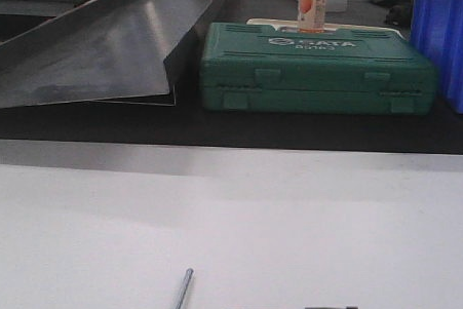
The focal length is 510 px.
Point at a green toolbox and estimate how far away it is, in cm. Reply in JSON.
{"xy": [258, 68], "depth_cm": 70.2}
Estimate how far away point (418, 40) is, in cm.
93.5
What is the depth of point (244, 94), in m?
0.715
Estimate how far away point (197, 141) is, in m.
0.718
